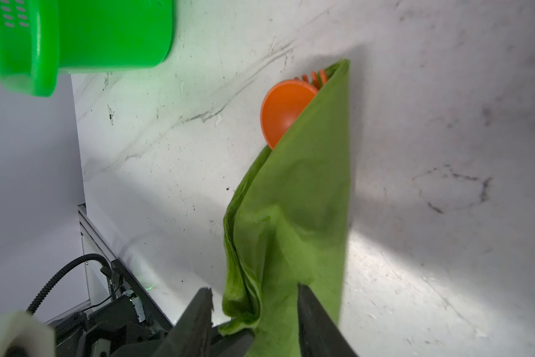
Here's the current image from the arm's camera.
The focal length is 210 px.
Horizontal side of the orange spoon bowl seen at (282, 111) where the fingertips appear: left
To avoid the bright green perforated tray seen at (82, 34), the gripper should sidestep right.
